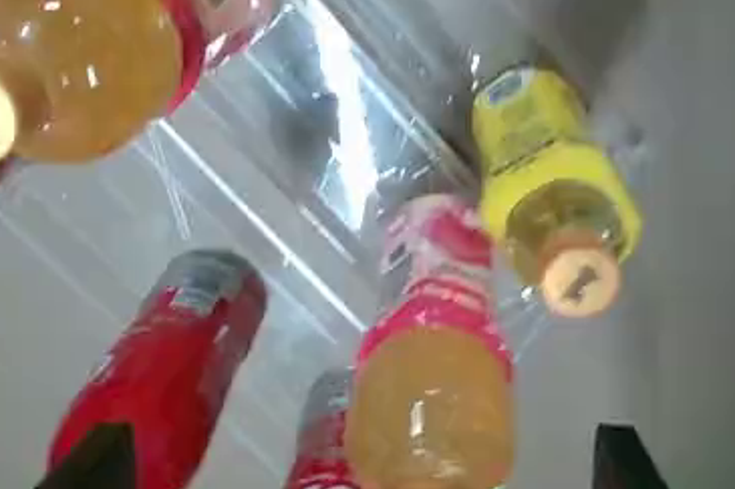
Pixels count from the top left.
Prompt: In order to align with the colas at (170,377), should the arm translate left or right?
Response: left

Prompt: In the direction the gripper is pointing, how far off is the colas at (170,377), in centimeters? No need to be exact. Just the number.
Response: 13

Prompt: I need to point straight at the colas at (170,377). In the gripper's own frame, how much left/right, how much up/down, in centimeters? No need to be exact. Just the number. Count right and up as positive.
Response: -8, -4

